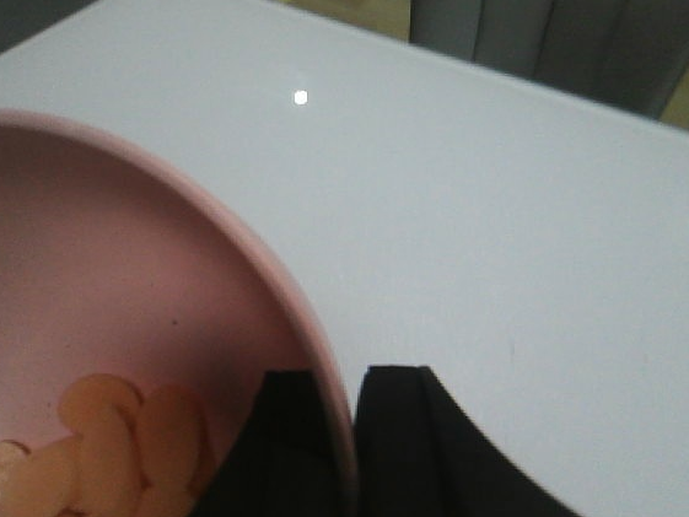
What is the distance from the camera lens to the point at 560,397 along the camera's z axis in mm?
387

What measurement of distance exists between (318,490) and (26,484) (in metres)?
0.107

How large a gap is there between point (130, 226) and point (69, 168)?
20 millimetres

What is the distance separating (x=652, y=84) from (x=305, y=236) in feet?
2.244

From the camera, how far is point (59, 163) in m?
0.125

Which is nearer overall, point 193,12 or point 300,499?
point 300,499

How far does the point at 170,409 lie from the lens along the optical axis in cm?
15.1

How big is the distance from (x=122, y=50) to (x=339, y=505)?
0.694 metres

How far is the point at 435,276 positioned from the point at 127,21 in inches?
20.23

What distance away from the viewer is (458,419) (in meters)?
0.094

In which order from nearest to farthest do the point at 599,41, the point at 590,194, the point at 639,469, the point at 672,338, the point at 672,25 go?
the point at 639,469, the point at 672,338, the point at 590,194, the point at 672,25, the point at 599,41

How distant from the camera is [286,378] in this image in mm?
109

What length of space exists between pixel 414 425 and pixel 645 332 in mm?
382

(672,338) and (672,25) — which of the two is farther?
(672,25)

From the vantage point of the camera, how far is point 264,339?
0.143 m

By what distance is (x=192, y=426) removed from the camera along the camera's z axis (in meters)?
0.149

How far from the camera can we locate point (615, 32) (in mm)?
940

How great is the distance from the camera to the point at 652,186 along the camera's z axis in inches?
20.45

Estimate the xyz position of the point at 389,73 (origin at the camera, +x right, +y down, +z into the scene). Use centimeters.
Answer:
(4.8, -19.6, 63.9)

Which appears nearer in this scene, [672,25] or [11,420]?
[11,420]

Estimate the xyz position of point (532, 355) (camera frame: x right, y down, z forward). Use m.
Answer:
(0.125, 0.065, 0.409)

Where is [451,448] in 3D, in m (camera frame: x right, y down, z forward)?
(0.015, 0.027, 0.086)

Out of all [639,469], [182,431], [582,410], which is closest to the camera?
[182,431]
